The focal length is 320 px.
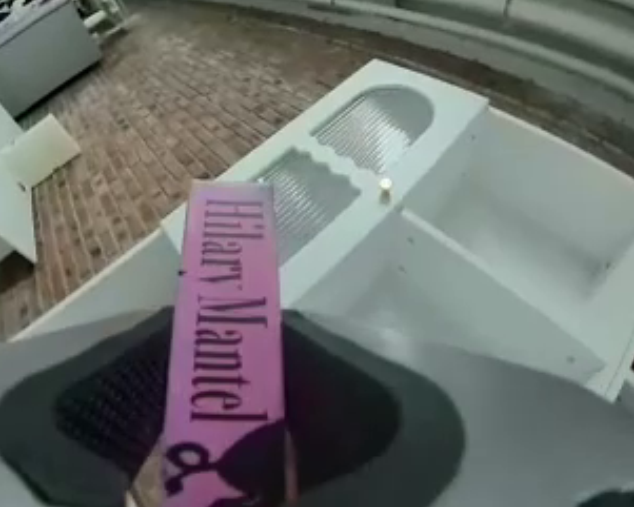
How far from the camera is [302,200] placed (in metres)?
0.555

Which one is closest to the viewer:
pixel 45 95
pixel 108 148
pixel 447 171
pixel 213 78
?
pixel 447 171

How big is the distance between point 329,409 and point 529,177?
734 millimetres

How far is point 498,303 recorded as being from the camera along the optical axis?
1.644ft

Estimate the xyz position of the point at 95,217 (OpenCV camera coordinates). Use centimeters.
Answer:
(-83.0, -9.7, 102.2)

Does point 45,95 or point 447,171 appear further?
point 45,95

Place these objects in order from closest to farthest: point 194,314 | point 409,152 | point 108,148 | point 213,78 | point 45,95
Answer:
point 194,314, point 409,152, point 108,148, point 213,78, point 45,95

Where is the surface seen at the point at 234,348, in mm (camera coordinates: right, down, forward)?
(-26, 32, 105)

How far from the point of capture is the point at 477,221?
2.477 feet

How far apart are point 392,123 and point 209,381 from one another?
61.8 cm

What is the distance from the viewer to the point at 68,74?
1.540 metres

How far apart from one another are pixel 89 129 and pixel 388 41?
160.7 centimetres

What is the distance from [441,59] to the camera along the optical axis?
3.746 feet

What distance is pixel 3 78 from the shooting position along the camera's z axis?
4.000 ft

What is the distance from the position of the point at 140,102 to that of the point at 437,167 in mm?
1505

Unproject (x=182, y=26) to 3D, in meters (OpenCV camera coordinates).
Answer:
(-0.928, -1.631, 1.757)

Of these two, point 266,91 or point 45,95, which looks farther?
point 45,95

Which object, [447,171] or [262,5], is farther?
[262,5]

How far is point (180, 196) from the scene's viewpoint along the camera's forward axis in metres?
1.007

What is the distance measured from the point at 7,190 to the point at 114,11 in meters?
1.646

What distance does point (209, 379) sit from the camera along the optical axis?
10.1 centimetres

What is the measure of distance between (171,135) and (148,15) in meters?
2.075

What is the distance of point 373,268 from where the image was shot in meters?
0.639
